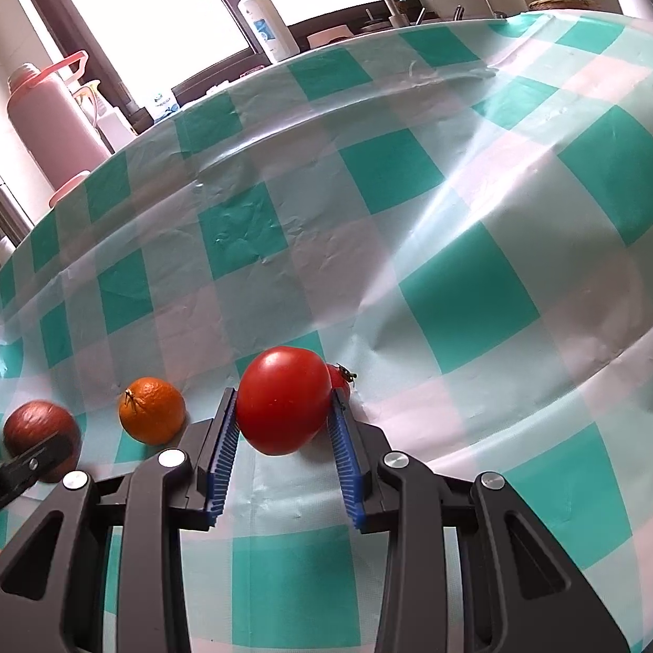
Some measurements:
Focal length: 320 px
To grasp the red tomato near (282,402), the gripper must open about 32 millimetres.
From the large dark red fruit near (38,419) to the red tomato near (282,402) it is 190 millimetres.
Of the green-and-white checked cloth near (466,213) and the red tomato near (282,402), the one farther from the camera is the green-and-white checked cloth.
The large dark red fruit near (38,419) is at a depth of 170 millimetres.
